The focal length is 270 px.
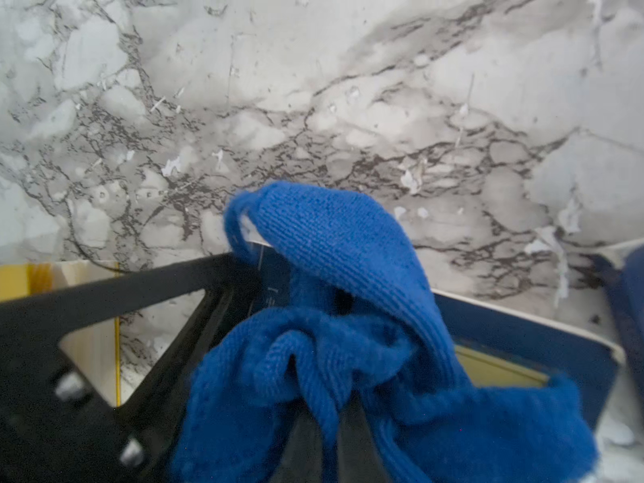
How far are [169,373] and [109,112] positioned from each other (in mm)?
145

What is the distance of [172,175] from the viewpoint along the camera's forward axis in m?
0.14

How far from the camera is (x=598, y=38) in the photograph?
3.69 inches

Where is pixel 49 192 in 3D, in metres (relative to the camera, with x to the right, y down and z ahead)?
(-0.166, -0.028, 0.163)

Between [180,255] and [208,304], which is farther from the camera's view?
[180,255]

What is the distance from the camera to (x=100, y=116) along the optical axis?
0.507 ft

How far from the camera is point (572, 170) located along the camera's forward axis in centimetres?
9.4

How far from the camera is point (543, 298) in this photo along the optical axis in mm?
95

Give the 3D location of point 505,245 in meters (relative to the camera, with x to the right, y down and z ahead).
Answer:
(0.067, 0.001, 0.099)

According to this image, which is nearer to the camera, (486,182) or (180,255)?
(486,182)

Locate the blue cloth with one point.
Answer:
(350,334)

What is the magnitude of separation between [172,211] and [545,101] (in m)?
0.17

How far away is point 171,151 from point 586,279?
0.18 meters

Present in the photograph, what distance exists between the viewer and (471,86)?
10.4cm

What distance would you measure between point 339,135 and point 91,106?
151 mm

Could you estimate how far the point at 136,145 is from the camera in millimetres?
147

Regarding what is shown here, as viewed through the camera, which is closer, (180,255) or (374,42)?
(374,42)

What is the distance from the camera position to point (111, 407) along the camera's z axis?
0.212 ft
